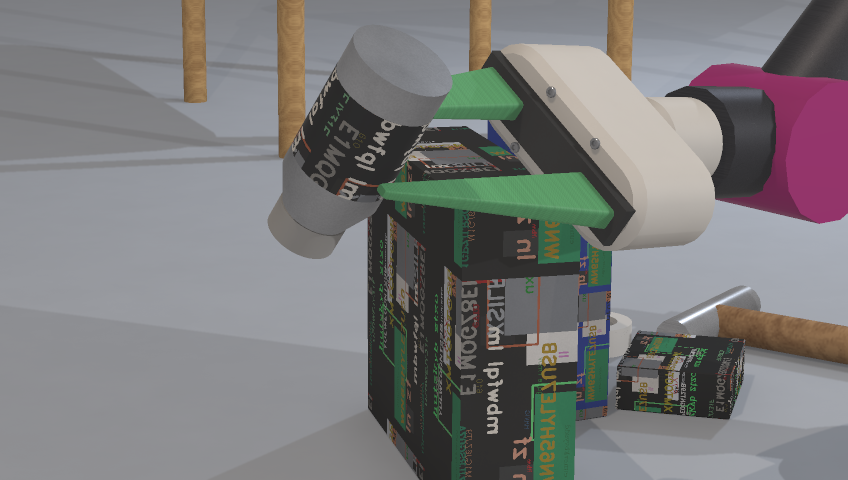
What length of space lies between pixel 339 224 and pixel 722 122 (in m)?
0.23

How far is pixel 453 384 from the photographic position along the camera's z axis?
0.94 metres

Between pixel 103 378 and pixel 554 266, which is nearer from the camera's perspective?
pixel 554 266

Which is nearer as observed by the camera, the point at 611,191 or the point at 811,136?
the point at 611,191

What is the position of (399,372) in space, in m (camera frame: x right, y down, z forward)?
(-0.014, 0.075, 1.047)

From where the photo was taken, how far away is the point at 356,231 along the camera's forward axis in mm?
1595

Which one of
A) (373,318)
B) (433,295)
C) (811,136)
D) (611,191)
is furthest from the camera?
(373,318)

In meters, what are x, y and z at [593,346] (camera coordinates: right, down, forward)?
(0.102, 0.064, 1.107)

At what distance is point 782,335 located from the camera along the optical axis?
1239mm

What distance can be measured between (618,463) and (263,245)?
1.865 feet

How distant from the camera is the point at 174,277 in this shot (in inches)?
56.67

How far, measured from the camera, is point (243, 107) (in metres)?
2.22

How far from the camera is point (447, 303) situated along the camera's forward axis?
0.94m

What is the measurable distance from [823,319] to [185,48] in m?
1.11

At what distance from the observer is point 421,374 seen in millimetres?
998

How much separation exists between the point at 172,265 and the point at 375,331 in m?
0.41

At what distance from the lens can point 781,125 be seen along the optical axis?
34.93 inches
